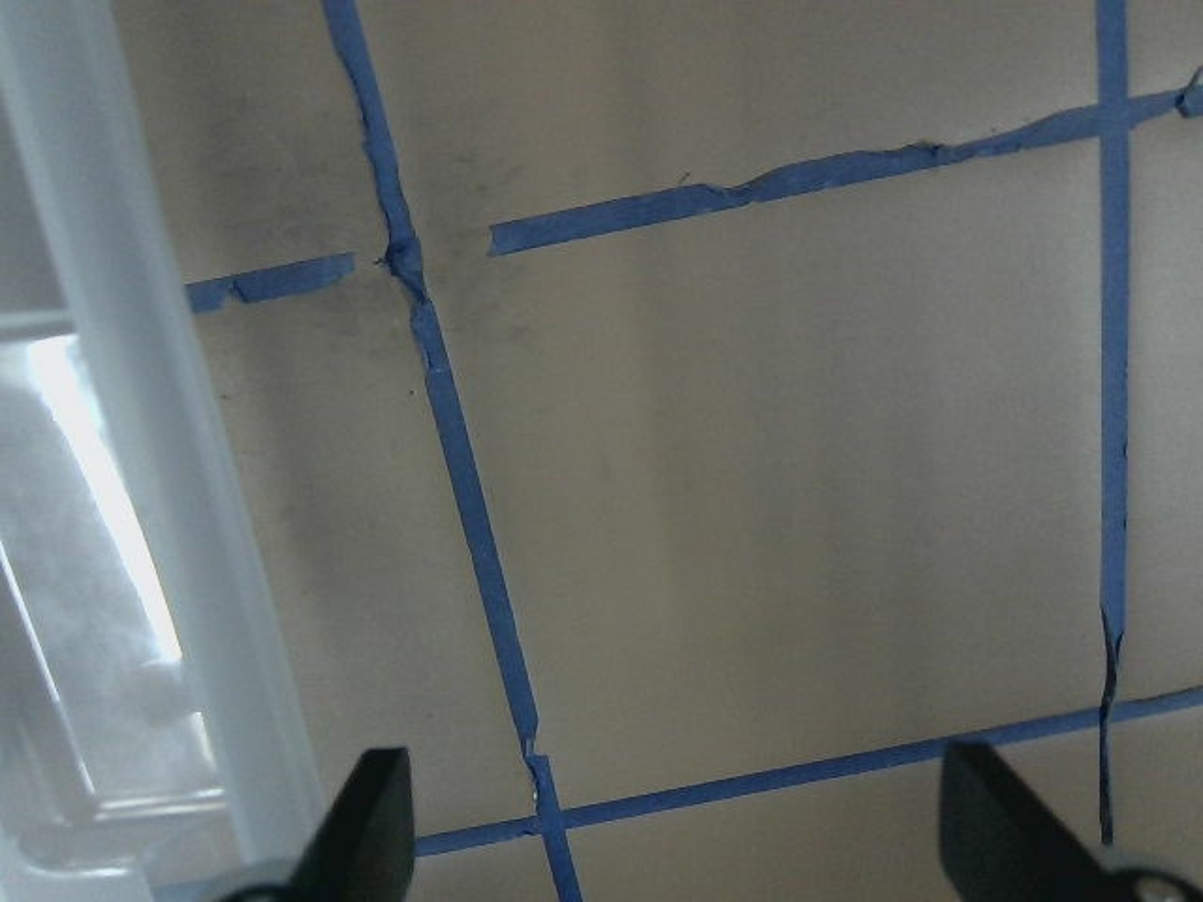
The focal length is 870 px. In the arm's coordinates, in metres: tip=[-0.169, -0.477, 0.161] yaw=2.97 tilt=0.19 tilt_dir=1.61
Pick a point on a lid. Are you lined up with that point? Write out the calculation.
Lid: pixel (132, 489)
Spot straight below the gripper: (620, 485)
Error right in the image ~ -0.175 m
Error up in the image ~ 0.004 m
Image right, in the arm's axes = (cos(yaw), sin(yaw)) = (cos(2.97), sin(2.97)) = (-0.985, 0.171)
Image up, in the arm's axes = (-sin(yaw), cos(yaw)) = (-0.171, -0.985)
Move = error right * image right + error up * image up = -0.175 * (-0.985, 0.171) + 0.004 * (-0.171, -0.985) = (0.172, -0.034) m
Goal = tip + move = (-0.169, -0.477) + (0.172, -0.034) = (0.003, -0.511) m
Length of the move = sqrt(0.172**2 + (-0.034)**2) = 0.175 m
Lined up (within 0.02 m)? 0.175 >= 0.02, so no
